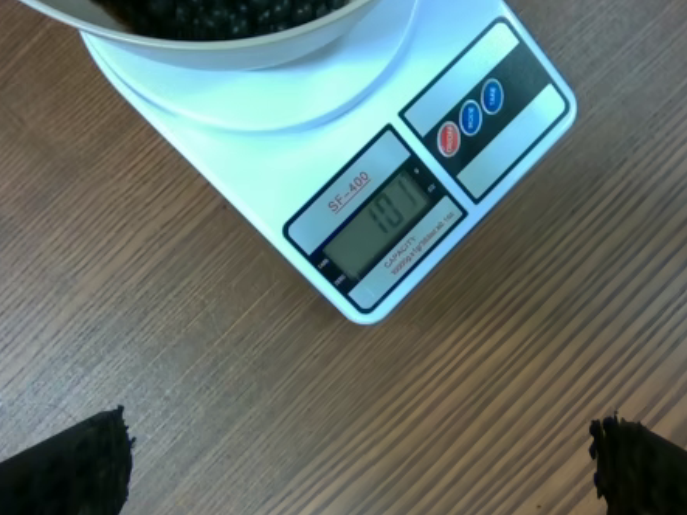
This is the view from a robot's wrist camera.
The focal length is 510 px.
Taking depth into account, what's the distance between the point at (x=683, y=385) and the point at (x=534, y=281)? 105 millimetres
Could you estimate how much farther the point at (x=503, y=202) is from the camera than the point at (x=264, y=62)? 87 millimetres
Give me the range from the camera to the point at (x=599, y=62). 253 millimetres
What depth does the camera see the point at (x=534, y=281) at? 253 millimetres
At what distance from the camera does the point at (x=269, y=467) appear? 245 millimetres
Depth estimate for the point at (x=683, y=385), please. 260 millimetres
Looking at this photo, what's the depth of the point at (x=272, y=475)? 245 millimetres
